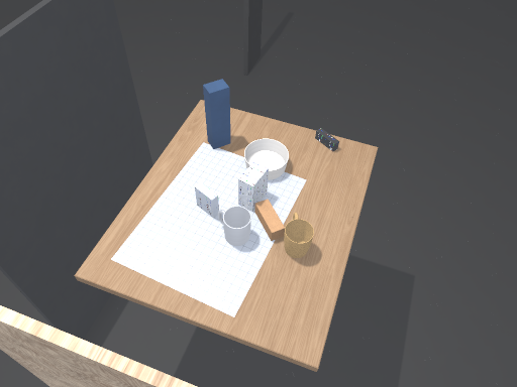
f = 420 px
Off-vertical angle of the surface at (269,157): 90°
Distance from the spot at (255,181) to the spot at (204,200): 0.152 m
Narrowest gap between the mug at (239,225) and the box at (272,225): 0.040 m
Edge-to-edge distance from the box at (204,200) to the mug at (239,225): 0.024 m
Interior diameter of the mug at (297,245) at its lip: 0.072 m
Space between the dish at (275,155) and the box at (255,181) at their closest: 0.028 m
